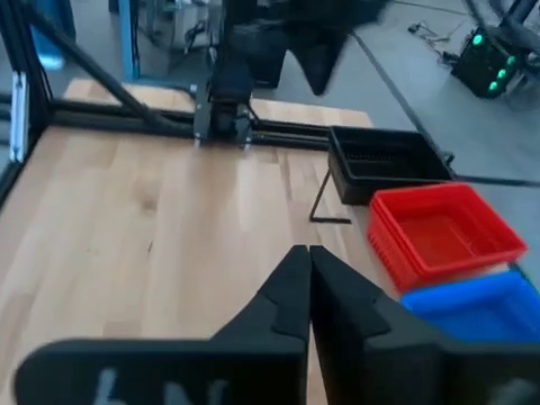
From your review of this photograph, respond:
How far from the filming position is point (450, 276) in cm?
38.8

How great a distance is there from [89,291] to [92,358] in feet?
1.717

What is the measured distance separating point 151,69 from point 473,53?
2.998 m

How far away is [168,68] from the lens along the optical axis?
2.218m

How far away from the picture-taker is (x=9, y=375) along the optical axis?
40.0 cm

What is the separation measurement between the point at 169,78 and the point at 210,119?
155.9 centimetres

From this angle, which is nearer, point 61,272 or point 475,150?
point 61,272

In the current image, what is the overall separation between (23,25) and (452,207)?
0.717 meters

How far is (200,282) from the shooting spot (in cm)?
53.9

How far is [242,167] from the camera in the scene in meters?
0.749

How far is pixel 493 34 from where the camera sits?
134.19 inches

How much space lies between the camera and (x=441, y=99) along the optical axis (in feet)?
9.858

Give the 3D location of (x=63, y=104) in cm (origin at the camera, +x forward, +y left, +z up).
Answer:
(73.6, 42.2, 20.1)

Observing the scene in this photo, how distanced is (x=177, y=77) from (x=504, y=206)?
6.682 feet

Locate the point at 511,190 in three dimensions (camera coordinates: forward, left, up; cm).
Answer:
(221.1, -146.3, 7.2)

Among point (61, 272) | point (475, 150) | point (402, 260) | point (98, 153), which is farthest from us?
point (475, 150)

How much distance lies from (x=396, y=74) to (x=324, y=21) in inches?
123.78

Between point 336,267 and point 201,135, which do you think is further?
point 201,135

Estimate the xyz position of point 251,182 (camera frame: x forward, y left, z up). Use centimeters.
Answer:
(72.2, 3.7, 3.9)

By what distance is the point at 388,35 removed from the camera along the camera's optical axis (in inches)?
155.36

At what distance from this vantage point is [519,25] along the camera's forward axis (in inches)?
136.63

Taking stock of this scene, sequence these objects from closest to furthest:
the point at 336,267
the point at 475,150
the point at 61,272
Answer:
the point at 336,267, the point at 61,272, the point at 475,150
